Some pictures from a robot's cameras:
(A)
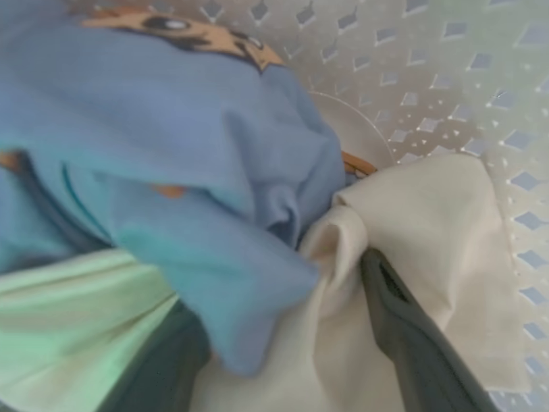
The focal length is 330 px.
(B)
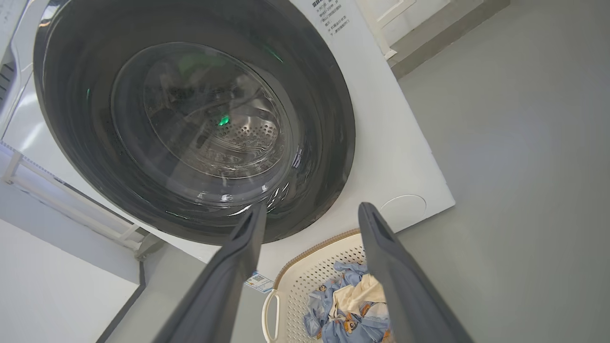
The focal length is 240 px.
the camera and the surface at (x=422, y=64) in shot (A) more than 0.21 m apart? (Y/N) N.
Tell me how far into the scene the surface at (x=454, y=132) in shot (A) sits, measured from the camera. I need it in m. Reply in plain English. In camera coordinates, the surface at (x=454, y=132) in shot (A) has a depth of 0.144 m.
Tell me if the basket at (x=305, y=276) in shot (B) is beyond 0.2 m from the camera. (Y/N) Y.
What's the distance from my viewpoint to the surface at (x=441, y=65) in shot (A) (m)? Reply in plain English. Measured from the camera, the surface at (x=441, y=65) in shot (A) is 0.132 m away.
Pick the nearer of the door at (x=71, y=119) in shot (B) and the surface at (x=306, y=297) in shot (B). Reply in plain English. Of the door at (x=71, y=119) in shot (B) and the surface at (x=306, y=297) in shot (B), the lower depth value goes to the door at (x=71, y=119) in shot (B).
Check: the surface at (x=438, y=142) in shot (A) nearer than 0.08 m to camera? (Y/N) N.
